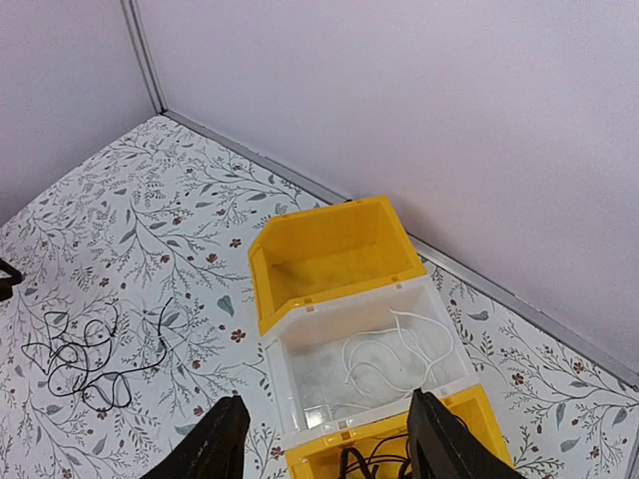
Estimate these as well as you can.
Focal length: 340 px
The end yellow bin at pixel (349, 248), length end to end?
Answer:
7.0 inches, roughly.
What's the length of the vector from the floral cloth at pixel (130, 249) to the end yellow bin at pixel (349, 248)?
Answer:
About 13.1 inches apart.
